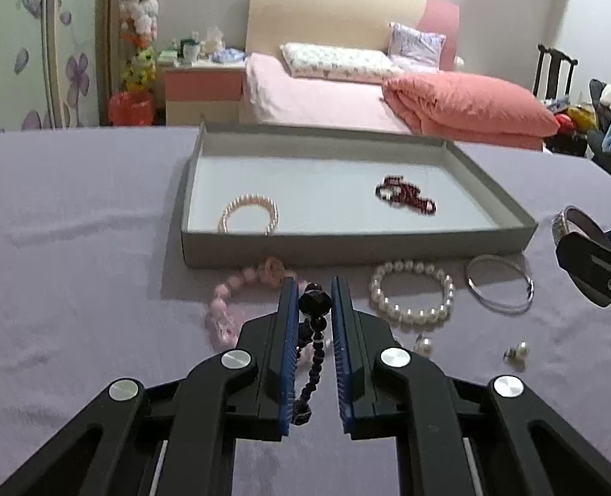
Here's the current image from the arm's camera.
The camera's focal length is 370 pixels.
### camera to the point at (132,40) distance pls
1609 mm

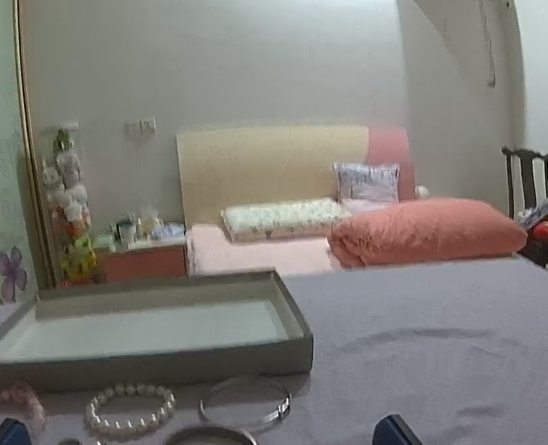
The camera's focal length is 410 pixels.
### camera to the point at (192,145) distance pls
2260 mm

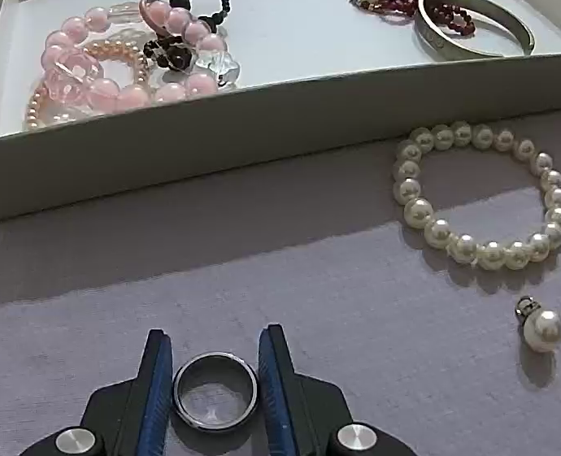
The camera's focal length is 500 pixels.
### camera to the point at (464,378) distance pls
125 mm

